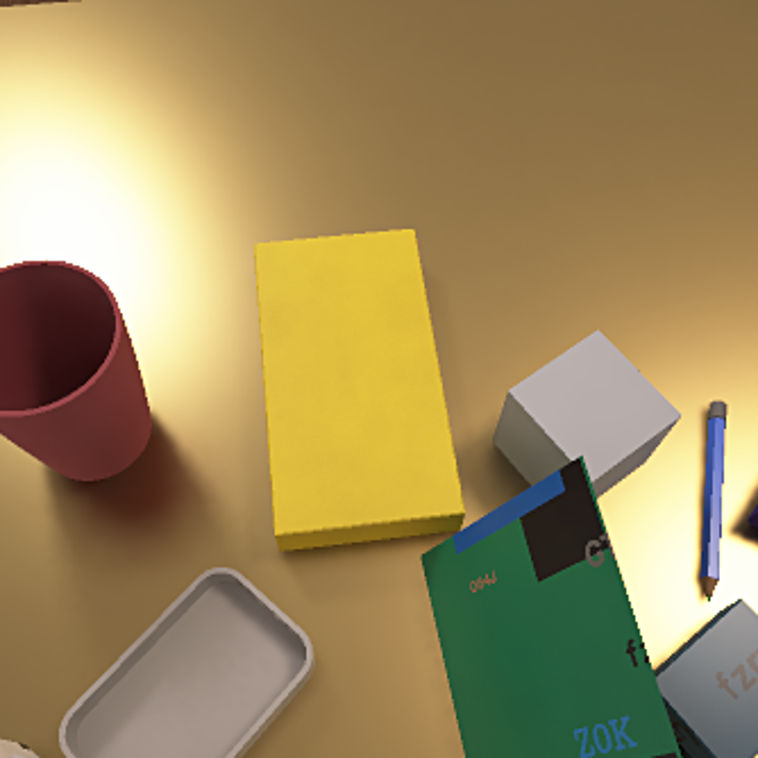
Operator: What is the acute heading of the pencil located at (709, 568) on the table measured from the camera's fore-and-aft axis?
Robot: roughly 12°
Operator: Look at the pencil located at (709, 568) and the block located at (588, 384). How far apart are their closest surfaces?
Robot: roughly 1 inch
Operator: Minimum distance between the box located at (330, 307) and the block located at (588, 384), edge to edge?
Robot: roughly 1 inch
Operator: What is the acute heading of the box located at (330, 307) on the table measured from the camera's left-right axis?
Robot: roughly 83°
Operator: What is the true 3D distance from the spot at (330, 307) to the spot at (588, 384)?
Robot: roughly 6 inches
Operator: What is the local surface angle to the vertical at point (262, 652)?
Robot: roughly 90°
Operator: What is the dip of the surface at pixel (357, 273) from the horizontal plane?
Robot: roughly 0°
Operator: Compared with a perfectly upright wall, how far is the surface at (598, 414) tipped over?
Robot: roughly 90°
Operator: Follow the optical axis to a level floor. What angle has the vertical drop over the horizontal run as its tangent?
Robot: roughly 62°
